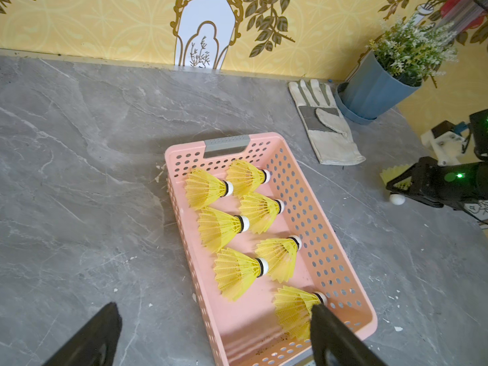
In this wrist-cam shot, is the shuttlecock at pixel (237, 269) on the left or the right side of the fingers? right
The pink storage box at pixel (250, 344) - right of the hand or not? Reply YES or NO. YES
In gripper-forward terms, how far away is the shuttlecock at pixel (237, 269) from the tips? Round it. 17cm
Seen from my wrist camera, is the pink storage box above or below my line, and how far? Round it. 24cm down
After a 20cm push forward along its pointing axis, is the end effector still shy of the pink storage box? Reply YES or NO. NO
